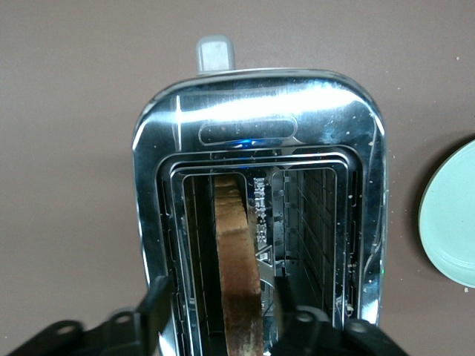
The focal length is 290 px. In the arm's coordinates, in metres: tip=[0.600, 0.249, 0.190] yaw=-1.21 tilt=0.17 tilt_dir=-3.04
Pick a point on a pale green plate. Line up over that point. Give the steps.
Pale green plate: at (447, 207)
Going straight down, the gripper lands at: (221, 289)
Gap right in the image ≈ 0.252 m
Gap up in the image ≈ -0.019 m, after correcting for the viewing angle (in raw pixels, the point is above the landing spot)
Image right, in the arm's axes = (cos(yaw), sin(yaw)) = (cos(-1.21), sin(-1.21)) = (0.353, -0.936)
Image up, in the arm's axes = (-sin(yaw), cos(yaw)) = (0.936, 0.353)
Move = gap right × image right + gap up × image up = 0.252 × (0.353, -0.936) + (-0.019) × (0.936, 0.353) = (0.071, -0.243) m
New position = tip + move = (0.600, 0.249) + (0.071, -0.243) = (0.671, 0.006) m
Distance to move = √(0.071² + (-0.243)²) = 0.253 m
Lined up already (within 0.02 m)? 0.253 ≥ 0.02, so no
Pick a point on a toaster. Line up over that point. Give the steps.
Toaster: at (297, 133)
Going straight down, the gripper lands at: (221, 289)
Gap right in the image ≈ 0.042 m
Gap up in the image ≈ 0.086 m
Image right, in the arm's axes = (cos(yaw), sin(yaw)) = (cos(-1.21), sin(-1.21)) = (0.353, -0.936)
Image up, in the arm's axes = (-sin(yaw), cos(yaw)) = (0.936, 0.353)
Move = gap right × image right + gap up × image up = 0.042 × (0.353, -0.936) + 0.086 × (0.936, 0.353) = (0.095, -0.009) m
New position = tip + move = (0.600, 0.249) + (0.095, -0.009) = (0.695, 0.240) m
Distance to move = √(0.095² + (-0.009)²) = 0.095 m
Lined up already (within 0.02 m)? 0.095 ≥ 0.02, so no
